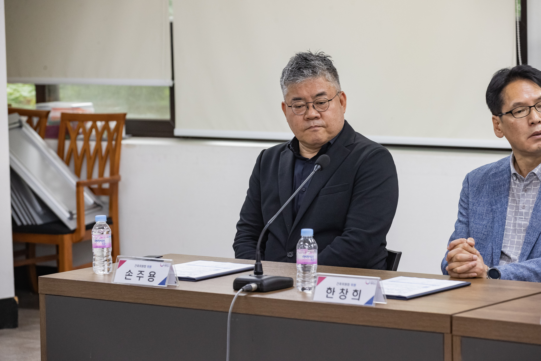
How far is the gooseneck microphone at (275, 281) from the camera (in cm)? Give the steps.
Opposite edges: (326, 154), (254, 287)
Real span parallel to the image plane ≈ 41.1 cm
Apparent span = √((326 - 254)² + (287 - 154)²) = 151 px
Focal length ≈ 2120 px
Distance = focal length · real span / apparent span = 2120 · 41.1 / 151 = 577.0 cm
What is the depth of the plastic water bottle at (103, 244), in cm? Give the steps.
Opposite edges: (100, 215), (103, 273)
Real span parallel to the image plane ≈ 16.7 cm
Apparent span = √((103 - 100)² + (273 - 215)²) = 58 px
Distance = focal length · real span / apparent span = 2120 · 16.7 / 58 = 610.4 cm
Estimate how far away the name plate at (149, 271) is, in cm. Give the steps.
Opposite edges: (113, 269), (176, 274)
Real span parallel to the image plane ≈ 17.4 cm
Apparent span = √((176 - 113)² + (274 - 269)²) = 63 px
Distance = focal length · real span / apparent span = 2120 · 17.4 / 63 = 585.5 cm
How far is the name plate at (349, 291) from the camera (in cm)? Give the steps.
Opposite edges: (314, 290), (385, 295)
Real span parallel to the image plane ≈ 18.9 cm
Apparent span = √((385 - 314)² + (295 - 290)²) = 71 px
Distance = focal length · real span / apparent span = 2120 · 18.9 / 71 = 564.3 cm
